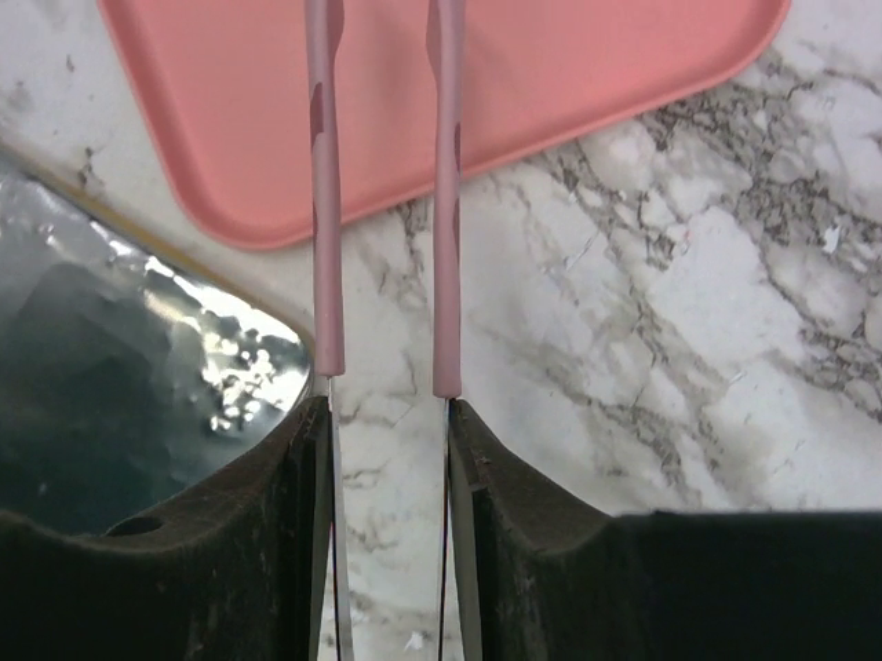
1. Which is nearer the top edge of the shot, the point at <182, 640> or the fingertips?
the fingertips
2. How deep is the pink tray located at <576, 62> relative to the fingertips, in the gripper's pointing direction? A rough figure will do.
about 5 in
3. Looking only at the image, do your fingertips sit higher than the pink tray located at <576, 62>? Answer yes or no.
no
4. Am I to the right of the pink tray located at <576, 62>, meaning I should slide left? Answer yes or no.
no
